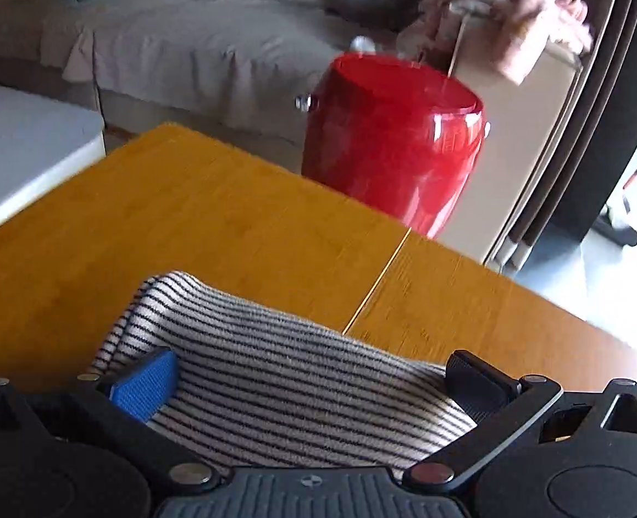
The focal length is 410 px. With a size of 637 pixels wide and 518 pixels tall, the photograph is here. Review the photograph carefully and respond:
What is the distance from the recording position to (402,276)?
281 mm

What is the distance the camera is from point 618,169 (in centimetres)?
104.2

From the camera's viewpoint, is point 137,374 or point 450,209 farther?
point 450,209

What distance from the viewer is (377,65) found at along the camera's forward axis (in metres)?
0.537

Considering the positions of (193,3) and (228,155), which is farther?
(193,3)

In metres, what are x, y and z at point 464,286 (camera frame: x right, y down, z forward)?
(0.106, 0.020, 0.284)

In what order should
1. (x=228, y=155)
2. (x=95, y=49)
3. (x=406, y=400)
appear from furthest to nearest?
(x=95, y=49) > (x=228, y=155) > (x=406, y=400)

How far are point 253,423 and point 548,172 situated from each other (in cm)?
97.2

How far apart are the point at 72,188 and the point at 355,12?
114.1 cm

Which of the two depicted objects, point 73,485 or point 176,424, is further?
point 176,424

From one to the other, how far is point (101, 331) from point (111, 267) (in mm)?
51

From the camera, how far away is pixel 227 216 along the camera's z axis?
0.974 ft

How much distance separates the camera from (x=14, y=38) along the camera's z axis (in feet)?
3.838

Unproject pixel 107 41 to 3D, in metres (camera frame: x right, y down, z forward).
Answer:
(-0.630, -0.652, 0.985)

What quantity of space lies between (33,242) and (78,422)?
0.240m

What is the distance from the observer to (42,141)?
53.3 cm

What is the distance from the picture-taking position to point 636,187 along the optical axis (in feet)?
6.196

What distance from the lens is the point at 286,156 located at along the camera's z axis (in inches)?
37.39

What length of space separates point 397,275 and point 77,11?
1482 millimetres

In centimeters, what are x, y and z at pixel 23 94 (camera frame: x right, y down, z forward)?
(-62.0, -34.7, 64.7)

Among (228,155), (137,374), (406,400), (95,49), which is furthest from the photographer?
(95,49)

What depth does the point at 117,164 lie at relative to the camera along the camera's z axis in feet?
1.062

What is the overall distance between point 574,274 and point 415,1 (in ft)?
3.312
